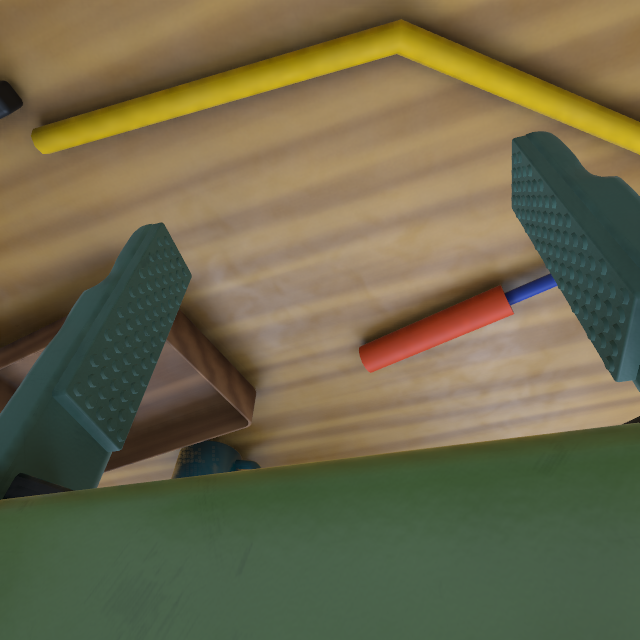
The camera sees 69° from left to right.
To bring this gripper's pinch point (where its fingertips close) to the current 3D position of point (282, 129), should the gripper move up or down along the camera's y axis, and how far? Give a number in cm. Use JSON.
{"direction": "up", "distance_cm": 10.1}

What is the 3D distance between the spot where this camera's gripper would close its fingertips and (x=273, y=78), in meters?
0.19

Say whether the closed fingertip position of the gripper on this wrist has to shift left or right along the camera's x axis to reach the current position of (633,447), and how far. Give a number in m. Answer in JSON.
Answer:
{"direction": "right", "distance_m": 0.025}

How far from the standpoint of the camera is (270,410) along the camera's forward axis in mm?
532

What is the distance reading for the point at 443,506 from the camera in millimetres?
43

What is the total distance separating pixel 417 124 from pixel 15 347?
416 millimetres

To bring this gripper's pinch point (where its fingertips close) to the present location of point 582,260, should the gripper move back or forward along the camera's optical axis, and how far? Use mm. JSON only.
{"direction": "back", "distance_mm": 51}

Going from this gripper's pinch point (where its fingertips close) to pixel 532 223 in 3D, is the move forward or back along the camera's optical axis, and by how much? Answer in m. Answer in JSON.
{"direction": "back", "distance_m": 0.022}

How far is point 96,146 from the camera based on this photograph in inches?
13.14

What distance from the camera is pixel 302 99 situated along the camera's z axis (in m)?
0.31

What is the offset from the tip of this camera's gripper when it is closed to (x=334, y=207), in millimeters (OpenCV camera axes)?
(7, -56, 218)

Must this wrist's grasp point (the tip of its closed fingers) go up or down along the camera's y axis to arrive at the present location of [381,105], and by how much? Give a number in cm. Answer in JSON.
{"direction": "up", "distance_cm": 11.2}

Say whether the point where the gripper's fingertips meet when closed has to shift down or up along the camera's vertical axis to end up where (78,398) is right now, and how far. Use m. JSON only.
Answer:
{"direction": "down", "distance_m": 0.049}

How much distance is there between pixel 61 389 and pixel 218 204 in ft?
0.95

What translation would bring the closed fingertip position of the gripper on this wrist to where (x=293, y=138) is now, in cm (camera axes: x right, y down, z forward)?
(-2.3, -9.6, 18.4)

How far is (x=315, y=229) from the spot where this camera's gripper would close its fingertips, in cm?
23.5

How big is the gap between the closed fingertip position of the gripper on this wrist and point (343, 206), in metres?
0.23

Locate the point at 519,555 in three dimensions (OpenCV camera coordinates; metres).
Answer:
(0.017, 0.020, 0.039)

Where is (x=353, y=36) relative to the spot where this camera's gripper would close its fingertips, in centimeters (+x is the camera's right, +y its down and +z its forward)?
(1.6, -13.6, 13.2)

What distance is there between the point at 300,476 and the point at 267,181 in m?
0.32
